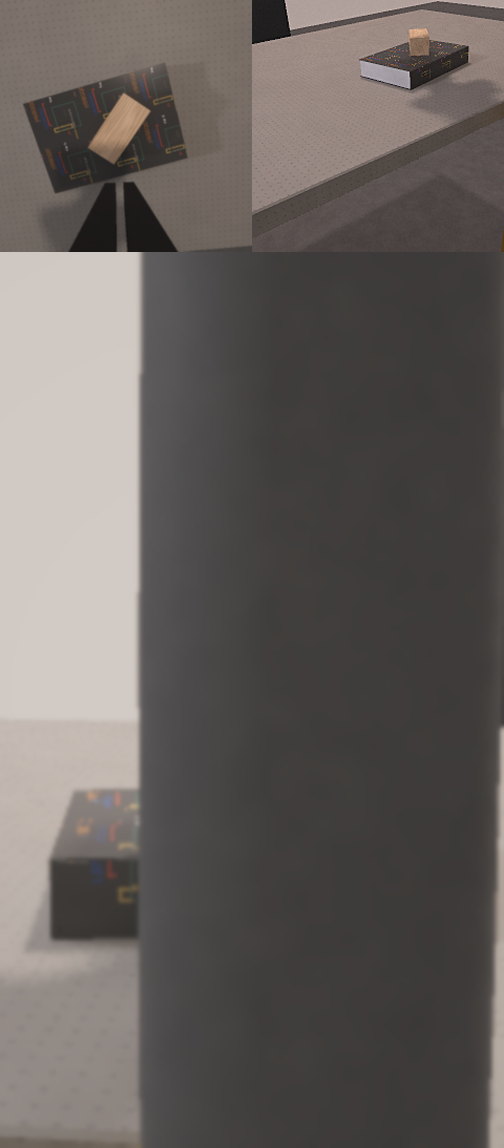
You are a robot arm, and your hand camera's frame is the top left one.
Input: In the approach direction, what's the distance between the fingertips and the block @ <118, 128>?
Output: Approx. 128 millimetres.
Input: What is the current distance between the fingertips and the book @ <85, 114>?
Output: 167 millimetres, roughly.
